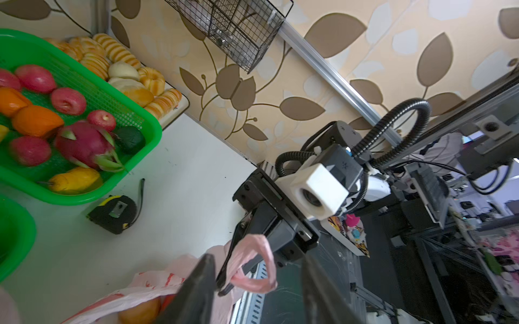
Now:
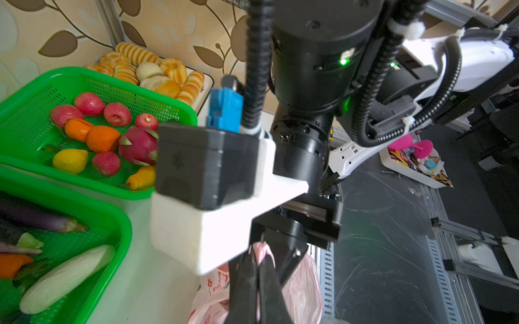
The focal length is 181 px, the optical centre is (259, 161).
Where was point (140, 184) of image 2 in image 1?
[69, 186]
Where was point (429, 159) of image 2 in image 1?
[355, 229]
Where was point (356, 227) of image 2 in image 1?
[289, 281]
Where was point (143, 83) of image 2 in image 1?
[113, 81]
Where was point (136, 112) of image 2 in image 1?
[93, 107]
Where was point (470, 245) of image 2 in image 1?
[375, 313]
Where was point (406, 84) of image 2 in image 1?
moved
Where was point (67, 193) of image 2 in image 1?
out of view
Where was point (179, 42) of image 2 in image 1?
[166, 59]
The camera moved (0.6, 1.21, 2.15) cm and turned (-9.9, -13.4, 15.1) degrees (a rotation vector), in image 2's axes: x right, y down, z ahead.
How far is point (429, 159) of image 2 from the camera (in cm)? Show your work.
Same point in image 1: (355, 229)
Lens distortion: small
With the camera's turn undone = (355, 229) rotated by (9.9, 13.4, -15.1) degrees = (426, 168)
Shift in y = 168 − 159 = 9 px, too small to triangulate
Depth ≈ 71.3 cm
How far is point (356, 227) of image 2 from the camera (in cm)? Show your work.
Same point in image 1: (289, 281)
Lens distortion: small, but non-square pixels can throw off triangulation
Depth ≈ 54.7 cm
